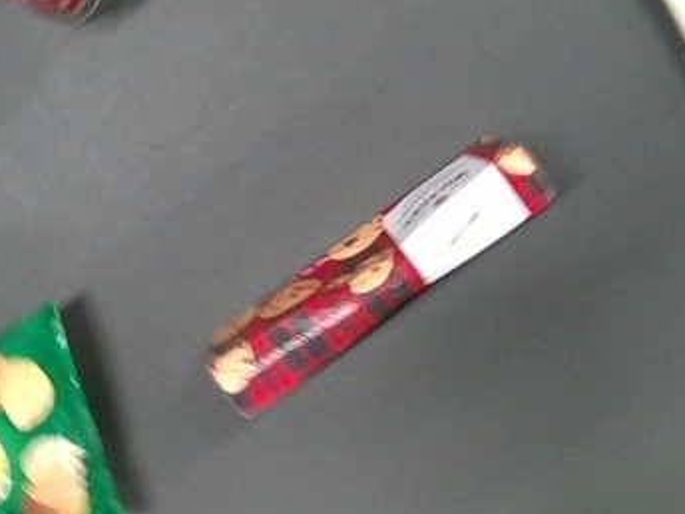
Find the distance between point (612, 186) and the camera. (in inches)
22.2
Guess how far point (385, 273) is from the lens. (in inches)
20.8
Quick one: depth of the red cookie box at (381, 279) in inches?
20.8
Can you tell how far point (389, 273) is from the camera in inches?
20.8
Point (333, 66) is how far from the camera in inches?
21.6
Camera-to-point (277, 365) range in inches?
21.1
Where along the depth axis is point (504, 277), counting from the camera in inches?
22.2
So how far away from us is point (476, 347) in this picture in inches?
22.5
